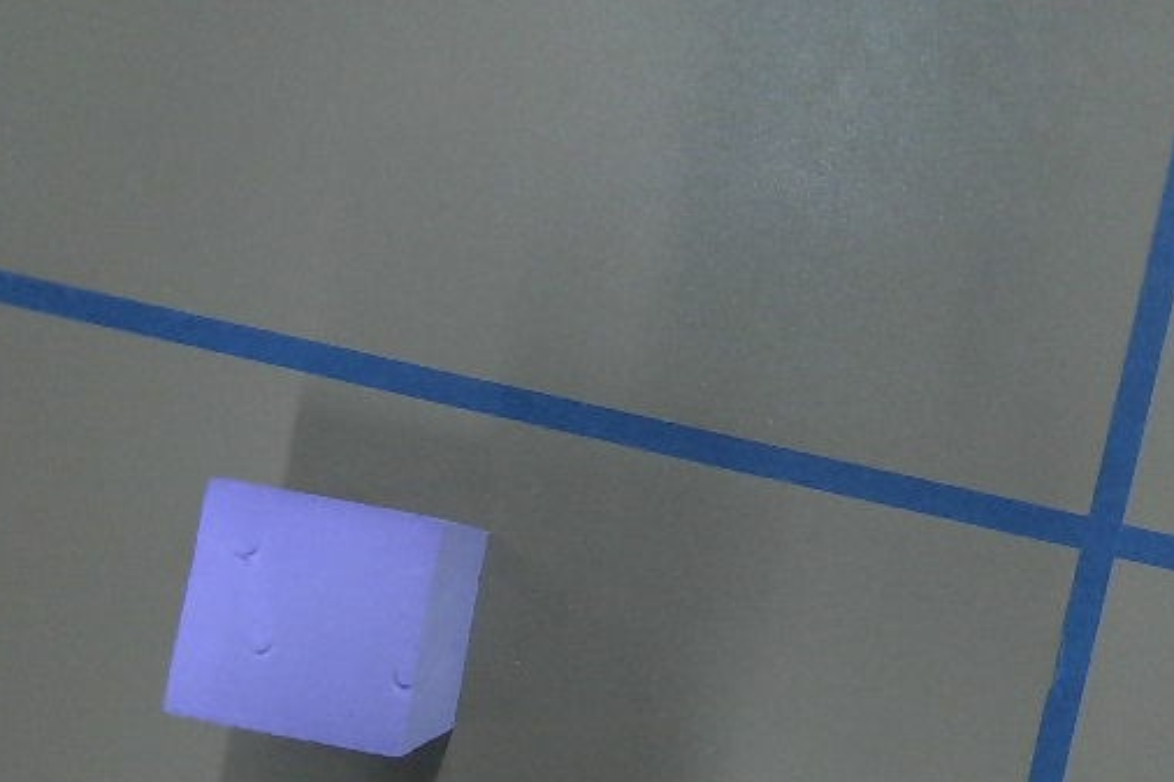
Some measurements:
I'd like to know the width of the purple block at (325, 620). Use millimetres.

76

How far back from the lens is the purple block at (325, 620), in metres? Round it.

0.27

